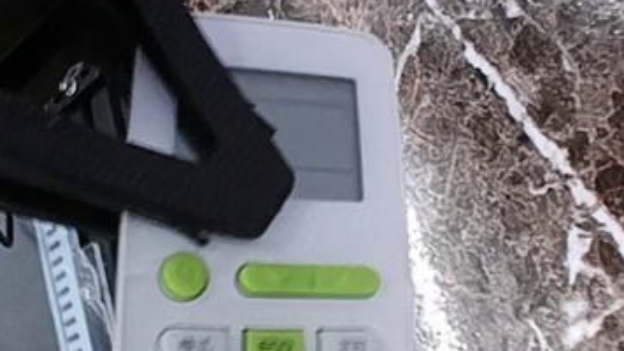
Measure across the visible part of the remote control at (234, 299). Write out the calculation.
Actual size ≈ 5.3 cm
Endpoints: (118, 299), (411, 299)
Size in pixels = 411 − 118 = 293 px
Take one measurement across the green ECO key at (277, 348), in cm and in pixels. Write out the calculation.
Actual size ≈ 1.0 cm
Endpoints: (244, 348), (304, 348)
Size in pixels = 304 − 244 = 60 px
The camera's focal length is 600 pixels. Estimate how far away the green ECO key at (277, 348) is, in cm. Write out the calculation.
Depth = focal length × actual size / size in pixels = 600 × 1.0 / 60 = 10.0 cm
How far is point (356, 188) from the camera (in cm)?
11.2
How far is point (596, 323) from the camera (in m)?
0.185
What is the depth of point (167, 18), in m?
0.104
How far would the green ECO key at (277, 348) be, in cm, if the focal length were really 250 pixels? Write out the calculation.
Depth = focal length × actual size / size in pixels = 250 × 1.0 / 60 = 4.2 cm
